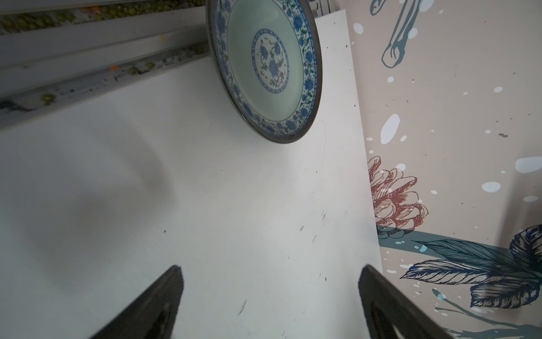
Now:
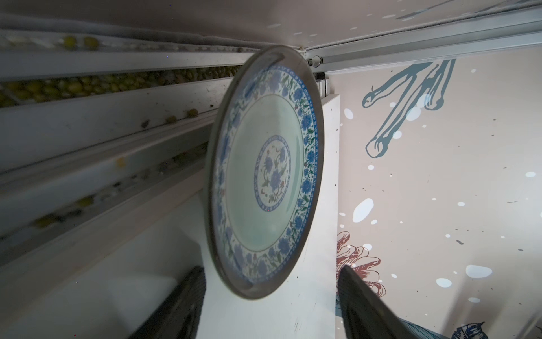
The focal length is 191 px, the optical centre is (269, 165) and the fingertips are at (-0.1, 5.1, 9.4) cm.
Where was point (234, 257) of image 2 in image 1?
[243, 106]
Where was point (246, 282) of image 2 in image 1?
[257, 125]
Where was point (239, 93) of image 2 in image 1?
out of view
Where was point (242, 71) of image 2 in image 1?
out of view
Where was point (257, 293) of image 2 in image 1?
[271, 136]
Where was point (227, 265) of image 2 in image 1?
[238, 104]
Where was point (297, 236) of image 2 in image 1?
[303, 121]
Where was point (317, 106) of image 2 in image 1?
[305, 6]
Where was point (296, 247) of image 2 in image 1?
[303, 127]
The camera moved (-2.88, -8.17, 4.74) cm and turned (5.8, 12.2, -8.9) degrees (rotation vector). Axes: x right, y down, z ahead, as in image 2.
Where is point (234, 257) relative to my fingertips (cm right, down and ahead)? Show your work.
Match in image 1: (243, 106)
Lens distortion: small
Corrected for the turn = (243, 106) rotated by (-5.8, -12.2, 8.9) degrees = (210, 118)
Shift in y = 118 - 257 = -139 px
Pixels from centre = 118 - 165 = -47 px
Depth = (focal length * move down - pixels from centre * move ahead) / shift = (191 * (-8.17) - (-47) * 4.74) / (-139) = (-1560.47 - (-222.78)) / (-139) = -1337.69 / (-139) = 9.6 cm
Right of the camera: about -1.8 cm
Down from the camera: about 4.4 cm
Offset = (right, down, depth) - fingertips = (-1.8, 4.4, 9.6) - (-0.1, 5.1, 9.4) = (-1.7, -0.7, 0.2) cm
Between the fingers? maybe
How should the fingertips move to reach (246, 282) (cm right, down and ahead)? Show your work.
Match in image 1: (257, 125)
Lens distortion: small
Corrected for the turn = (257, 125) rotated by (-5.8, -12.2, 8.9) degrees = (221, 139)
Shift in y = 139 - 282 = -143 px
Pixels from centre = 139 - 165 = -26 px
Depth = (focal length * move down - pixels from centre * move ahead) / shift = (191 * (-8.17) - (-26) * 4.74) / (-143) = (-1560.47 - (-123.24)) / (-143) = -1437.23 / (-143) = 10.1 cm
Right of the camera: about -1.2 cm
Down from the camera: about 5.8 cm
Offset = (right, down, depth) - fingertips = (-1.2, 5.8, 10.1) - (-0.1, 5.1, 9.4) = (-1.1, 0.7, 0.7) cm
Between the fingers? yes
